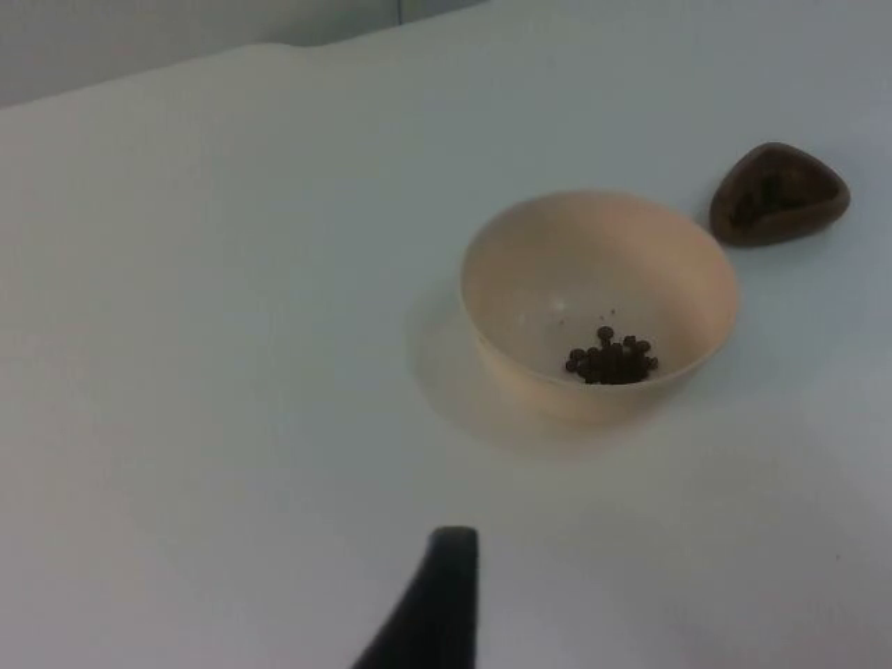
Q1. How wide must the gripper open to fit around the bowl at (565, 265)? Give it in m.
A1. Somewhere near 0.15 meters.

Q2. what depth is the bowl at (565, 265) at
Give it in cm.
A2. The bowl at (565, 265) sits about 52 centimeters away.

